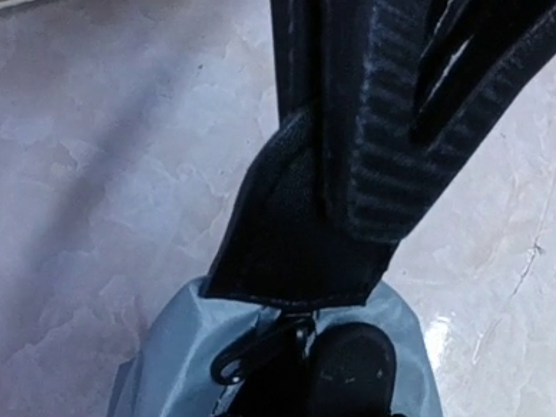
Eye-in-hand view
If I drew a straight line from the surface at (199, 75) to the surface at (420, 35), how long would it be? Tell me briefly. Estimated: 7.1 inches.
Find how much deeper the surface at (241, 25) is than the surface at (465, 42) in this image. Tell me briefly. Estimated 6.6 inches.
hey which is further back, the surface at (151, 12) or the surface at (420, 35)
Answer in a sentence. The surface at (151, 12) sits farther back.
